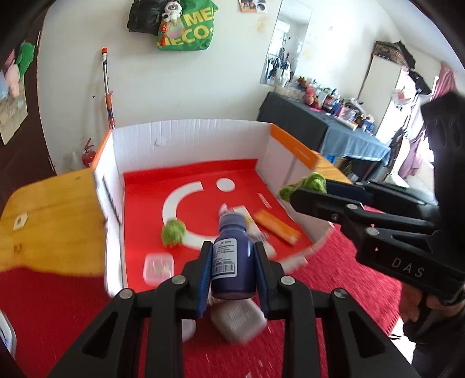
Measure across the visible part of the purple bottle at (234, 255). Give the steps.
True size ≈ 2.5 cm
Edge pixels: (212, 255), (253, 255)
Apparent size = 253 - 212 = 41 px
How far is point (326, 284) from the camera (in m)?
0.213
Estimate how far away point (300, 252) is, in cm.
23.1
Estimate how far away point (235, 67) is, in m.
0.999
